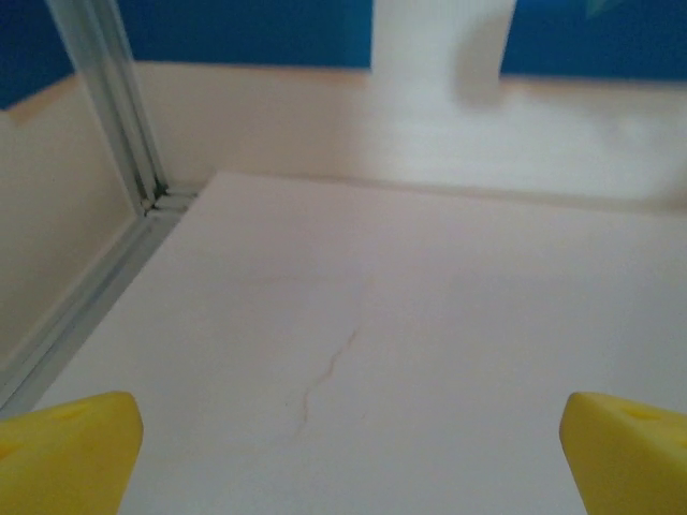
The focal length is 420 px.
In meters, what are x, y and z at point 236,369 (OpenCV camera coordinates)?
(-0.078, 0.082, 0.308)

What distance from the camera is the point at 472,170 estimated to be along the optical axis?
1.560 ft

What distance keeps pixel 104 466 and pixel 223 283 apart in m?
0.300

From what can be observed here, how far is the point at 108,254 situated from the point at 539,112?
1.532 feet

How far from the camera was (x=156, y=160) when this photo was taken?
1.713 ft

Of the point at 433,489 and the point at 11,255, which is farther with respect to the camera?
the point at 11,255

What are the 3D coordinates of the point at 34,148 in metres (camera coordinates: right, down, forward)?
(-0.276, -0.097, 0.373)

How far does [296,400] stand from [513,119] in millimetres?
349

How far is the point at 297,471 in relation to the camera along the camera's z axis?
25.3cm

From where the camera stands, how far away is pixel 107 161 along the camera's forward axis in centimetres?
47.2

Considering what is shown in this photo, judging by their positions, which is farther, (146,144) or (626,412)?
(146,144)

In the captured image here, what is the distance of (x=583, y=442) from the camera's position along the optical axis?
0.086 meters

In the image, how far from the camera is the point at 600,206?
1.551 feet

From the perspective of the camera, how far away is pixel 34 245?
382 millimetres

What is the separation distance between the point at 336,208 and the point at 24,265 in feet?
0.978

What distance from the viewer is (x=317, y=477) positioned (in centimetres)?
25.1

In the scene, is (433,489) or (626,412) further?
(433,489)
